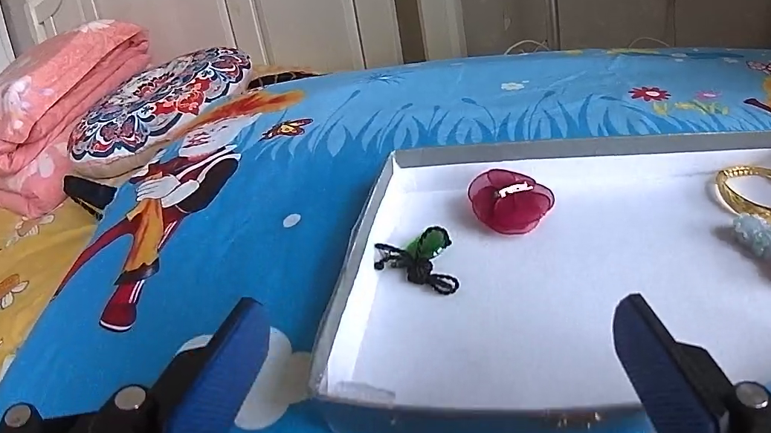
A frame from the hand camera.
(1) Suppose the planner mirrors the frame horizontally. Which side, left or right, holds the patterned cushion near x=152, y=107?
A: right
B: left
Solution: A
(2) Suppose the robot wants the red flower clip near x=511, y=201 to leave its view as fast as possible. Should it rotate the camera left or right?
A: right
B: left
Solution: B
